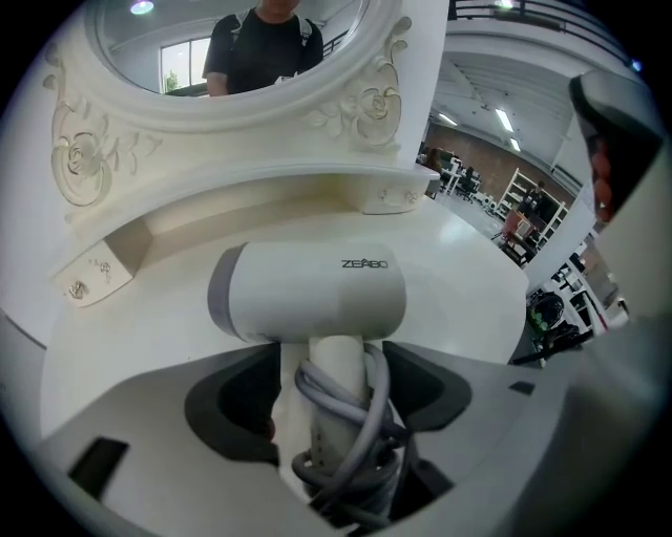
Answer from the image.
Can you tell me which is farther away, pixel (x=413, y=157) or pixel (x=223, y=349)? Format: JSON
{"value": "pixel (x=413, y=157)"}
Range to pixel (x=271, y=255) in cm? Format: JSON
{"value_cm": 8.3}
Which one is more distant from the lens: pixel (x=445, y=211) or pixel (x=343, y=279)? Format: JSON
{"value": "pixel (x=445, y=211)"}
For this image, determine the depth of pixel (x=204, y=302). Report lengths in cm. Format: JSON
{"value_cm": 14.0}
